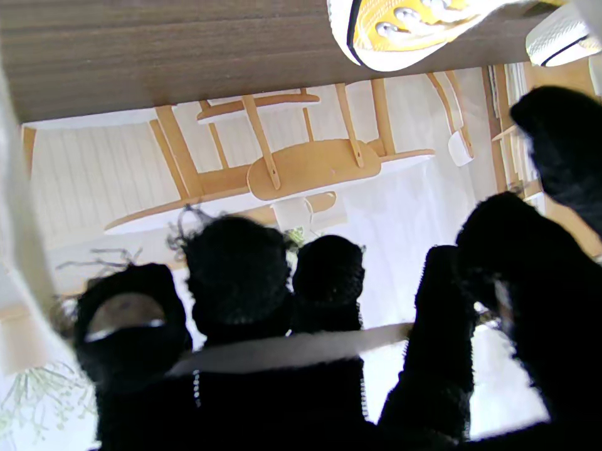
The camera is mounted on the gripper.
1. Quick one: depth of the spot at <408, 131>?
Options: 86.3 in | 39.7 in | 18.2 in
18.2 in
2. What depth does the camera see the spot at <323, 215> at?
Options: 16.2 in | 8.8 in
16.2 in
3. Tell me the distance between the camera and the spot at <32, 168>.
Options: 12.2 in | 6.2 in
12.2 in
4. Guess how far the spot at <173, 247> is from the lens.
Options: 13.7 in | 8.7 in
13.7 in
